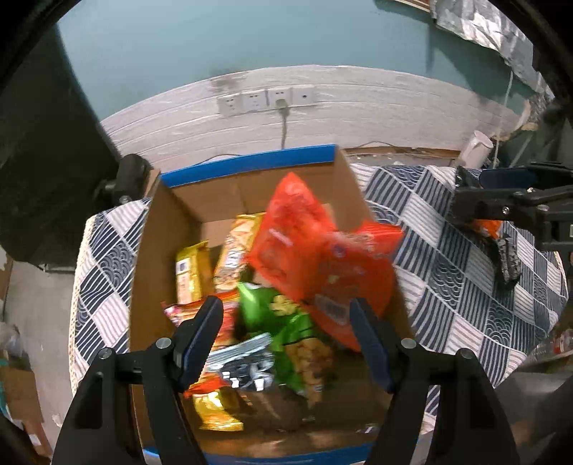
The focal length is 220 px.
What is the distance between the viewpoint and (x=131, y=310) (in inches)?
6.03

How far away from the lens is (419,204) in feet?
1.01

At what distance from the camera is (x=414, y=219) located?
293mm

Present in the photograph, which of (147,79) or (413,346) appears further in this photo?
(147,79)

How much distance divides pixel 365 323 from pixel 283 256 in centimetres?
11.0

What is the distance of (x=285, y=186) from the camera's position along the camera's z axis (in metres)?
0.21

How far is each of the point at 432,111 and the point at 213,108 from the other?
884 millimetres

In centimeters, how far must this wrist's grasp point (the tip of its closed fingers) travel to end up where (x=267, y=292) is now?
5.5

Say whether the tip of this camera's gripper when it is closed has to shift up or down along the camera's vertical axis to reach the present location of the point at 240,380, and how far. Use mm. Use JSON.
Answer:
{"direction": "down", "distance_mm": 68}

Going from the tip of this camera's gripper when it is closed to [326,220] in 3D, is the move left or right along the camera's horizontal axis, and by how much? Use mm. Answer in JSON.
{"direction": "right", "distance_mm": 32}

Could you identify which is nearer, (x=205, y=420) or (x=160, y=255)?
(x=205, y=420)

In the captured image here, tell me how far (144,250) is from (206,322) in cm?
15.6

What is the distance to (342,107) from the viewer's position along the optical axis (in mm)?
683

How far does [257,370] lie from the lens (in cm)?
14.3

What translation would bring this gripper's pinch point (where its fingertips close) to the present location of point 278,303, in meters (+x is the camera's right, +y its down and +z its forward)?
(-0.006, 0.017, 0.049)

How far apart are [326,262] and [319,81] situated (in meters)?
0.71

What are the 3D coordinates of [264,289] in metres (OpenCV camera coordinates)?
(-0.017, 0.041, 0.185)

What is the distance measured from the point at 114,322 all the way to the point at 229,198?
0.27 meters

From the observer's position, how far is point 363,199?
0.630 feet

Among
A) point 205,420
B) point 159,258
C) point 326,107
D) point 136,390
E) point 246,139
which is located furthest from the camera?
point 246,139

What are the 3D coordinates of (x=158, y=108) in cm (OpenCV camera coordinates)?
(-45.2, -47.4, 58.5)

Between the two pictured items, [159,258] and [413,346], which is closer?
[413,346]

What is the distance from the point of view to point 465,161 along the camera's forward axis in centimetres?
71.7

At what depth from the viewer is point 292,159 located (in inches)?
9.53

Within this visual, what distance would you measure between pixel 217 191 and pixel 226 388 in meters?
0.23

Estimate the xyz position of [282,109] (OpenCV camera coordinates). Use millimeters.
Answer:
(-11, -469, 686)

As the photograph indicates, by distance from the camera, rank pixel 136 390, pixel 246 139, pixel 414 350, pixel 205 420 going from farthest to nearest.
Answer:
pixel 246 139, pixel 205 420, pixel 136 390, pixel 414 350
